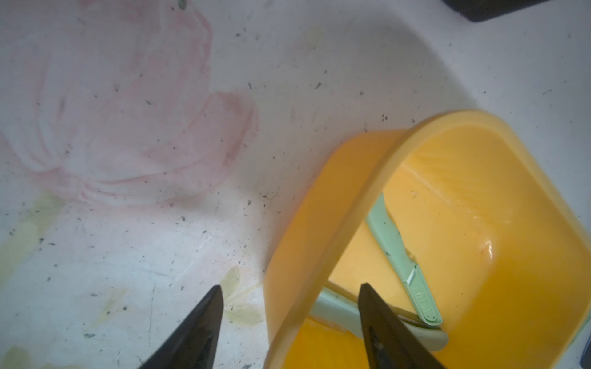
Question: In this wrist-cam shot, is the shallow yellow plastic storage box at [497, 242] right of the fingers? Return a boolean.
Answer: True

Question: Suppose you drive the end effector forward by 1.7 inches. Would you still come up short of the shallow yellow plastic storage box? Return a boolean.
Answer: True

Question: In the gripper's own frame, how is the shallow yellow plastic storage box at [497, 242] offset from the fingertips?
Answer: 7.9 inches right / 2.1 inches down / 3.6 inches forward

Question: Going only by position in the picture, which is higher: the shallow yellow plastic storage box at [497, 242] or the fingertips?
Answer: The shallow yellow plastic storage box at [497, 242]

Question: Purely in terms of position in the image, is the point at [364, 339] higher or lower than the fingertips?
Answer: Lower

